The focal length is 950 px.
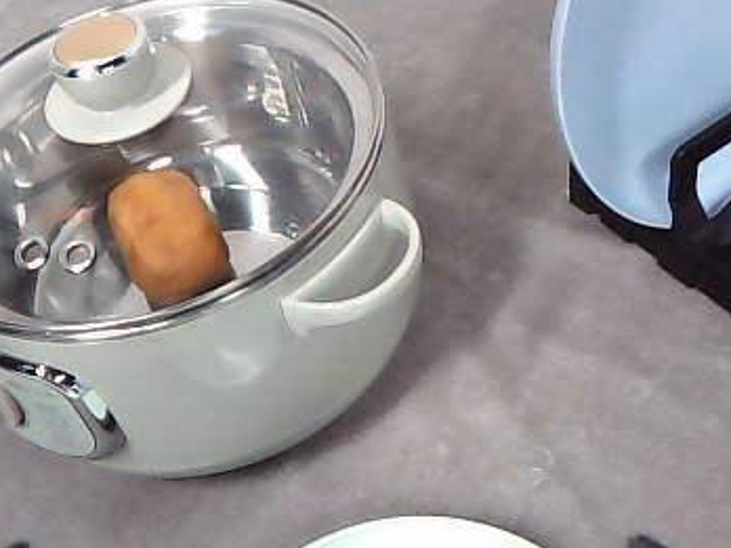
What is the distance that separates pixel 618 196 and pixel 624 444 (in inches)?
5.14

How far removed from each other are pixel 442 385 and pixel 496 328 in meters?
0.048

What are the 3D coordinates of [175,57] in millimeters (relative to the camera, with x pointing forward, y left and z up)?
(447, 88, 100)

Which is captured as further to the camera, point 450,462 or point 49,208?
point 49,208

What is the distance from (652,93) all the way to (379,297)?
0.707 feet

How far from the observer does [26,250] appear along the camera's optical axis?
1.691 ft

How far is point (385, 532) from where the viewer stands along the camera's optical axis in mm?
430

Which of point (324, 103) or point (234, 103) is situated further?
point (234, 103)

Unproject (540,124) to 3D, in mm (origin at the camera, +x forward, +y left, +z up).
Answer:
(630, -113, 96)

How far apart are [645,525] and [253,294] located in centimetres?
21.1

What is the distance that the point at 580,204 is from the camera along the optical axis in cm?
57.2

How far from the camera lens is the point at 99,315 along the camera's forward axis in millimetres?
538

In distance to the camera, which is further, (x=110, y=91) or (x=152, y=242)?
(x=152, y=242)

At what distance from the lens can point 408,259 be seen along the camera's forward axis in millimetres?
405

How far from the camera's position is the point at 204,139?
1.818 ft

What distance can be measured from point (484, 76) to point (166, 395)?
1.191ft

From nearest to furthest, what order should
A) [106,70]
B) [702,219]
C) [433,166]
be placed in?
1. [106,70]
2. [702,219]
3. [433,166]

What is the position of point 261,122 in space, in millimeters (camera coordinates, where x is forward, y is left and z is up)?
(542, 59, 85)

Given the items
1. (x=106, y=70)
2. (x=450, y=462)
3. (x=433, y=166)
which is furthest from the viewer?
(x=433, y=166)

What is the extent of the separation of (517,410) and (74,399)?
0.726 feet

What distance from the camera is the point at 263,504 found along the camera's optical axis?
0.475 metres

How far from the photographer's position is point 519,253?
22.02 inches

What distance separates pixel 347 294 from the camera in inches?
16.54
